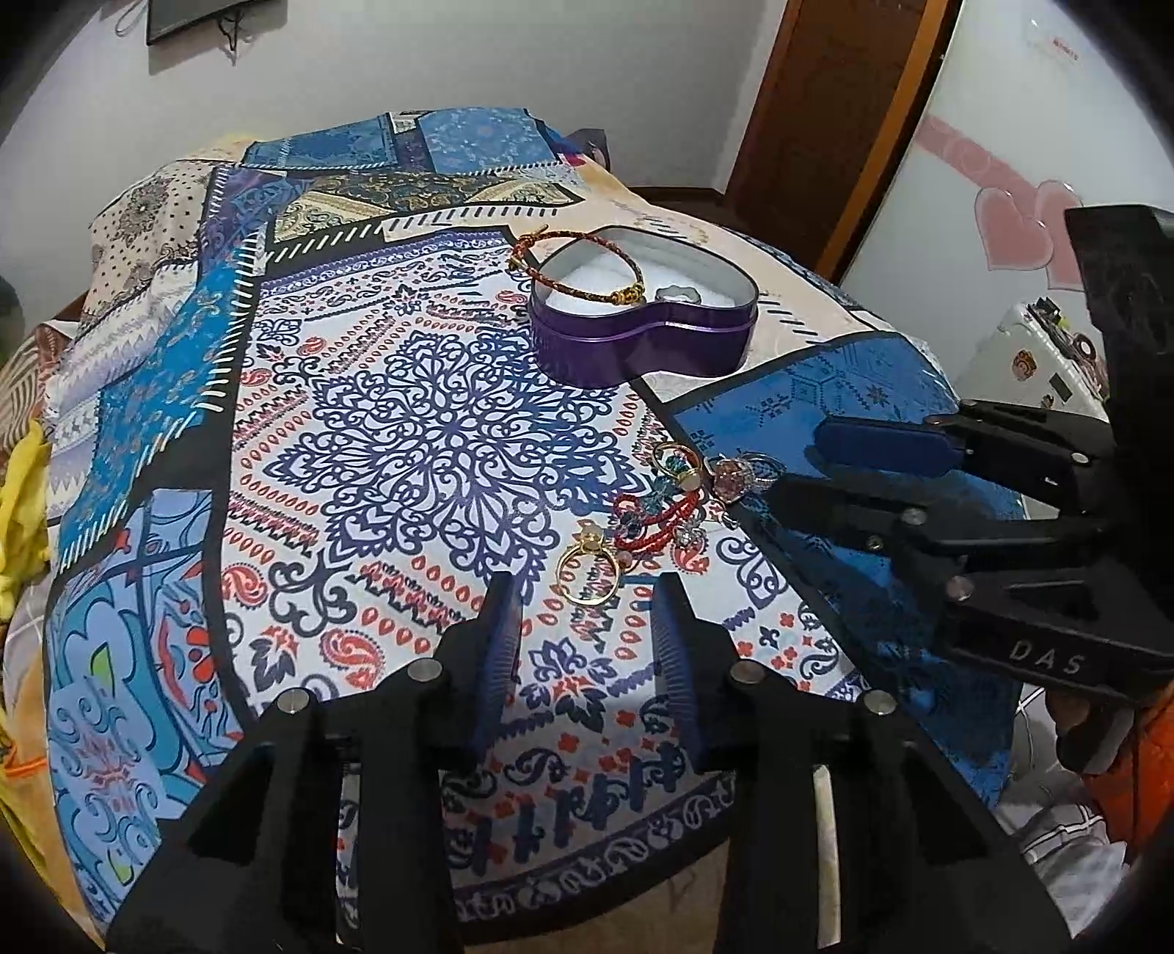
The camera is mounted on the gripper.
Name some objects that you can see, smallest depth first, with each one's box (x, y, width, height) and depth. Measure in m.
gold ring: [555, 521, 67, 87], 0.143 m
gold ring: [651, 441, 52, 51], 0.160 m
purple heart-shaped tin: [528, 226, 231, 163], 0.172 m
orange braided bracelet: [507, 226, 138, 80], 0.190 m
silver ring: [655, 285, 47, 20], 0.197 m

